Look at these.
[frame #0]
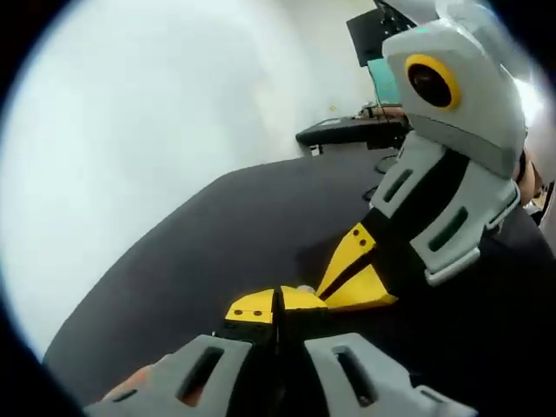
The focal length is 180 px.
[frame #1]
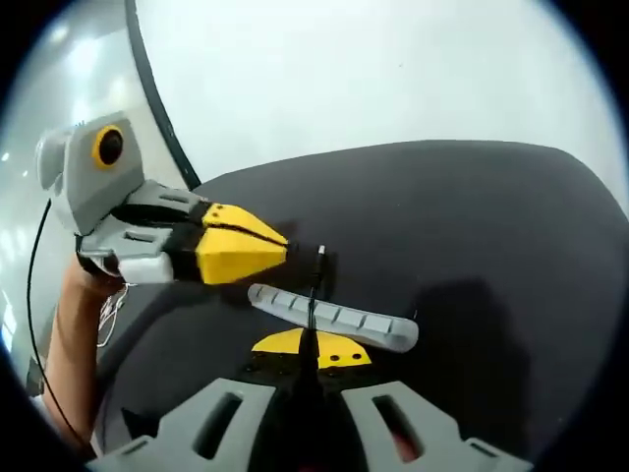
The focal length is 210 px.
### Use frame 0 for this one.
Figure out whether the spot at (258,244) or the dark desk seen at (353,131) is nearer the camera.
The spot at (258,244), it seems.

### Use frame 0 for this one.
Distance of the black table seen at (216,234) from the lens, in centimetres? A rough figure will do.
The black table seen at (216,234) sits about 25 centimeters away.

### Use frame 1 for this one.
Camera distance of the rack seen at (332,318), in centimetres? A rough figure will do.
About 12 centimeters from the camera.

